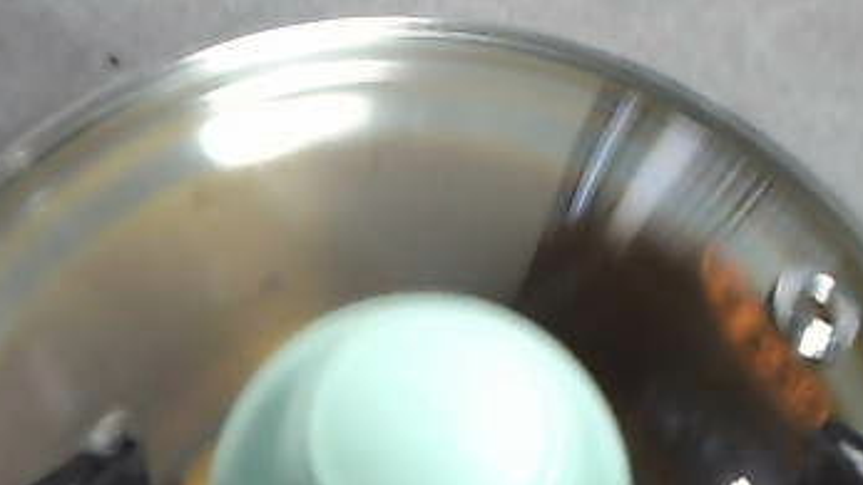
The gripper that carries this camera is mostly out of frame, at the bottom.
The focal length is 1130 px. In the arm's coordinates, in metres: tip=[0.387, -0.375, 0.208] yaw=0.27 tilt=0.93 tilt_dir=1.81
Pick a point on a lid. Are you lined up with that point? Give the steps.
Lid: pixel (272, 180)
Where the gripper would land, going straight down: (485, 464)
Error right in the image ≈ -0.031 m
Error up in the image ≈ 0.052 m
Image right, in the arm's axes = (cos(yaw), sin(yaw)) = (cos(0.27), sin(0.27)) = (0.964, 0.267)
Image up, in the arm's axes = (-sin(yaw), cos(yaw)) = (-0.267, 0.964)
Move = error right × image right + error up × image up = -0.031 × (0.964, 0.267) + 0.052 × (-0.267, 0.964) = (-0.044, 0.042) m
New position = tip + move = (0.387, -0.375) + (-0.044, 0.042) = (0.343, -0.333) m
Length of the move = √((-0.044)² + 0.042²) = 0.061 m
Lined up (within 0.02 m)? 0.061 ≥ 0.02, so no
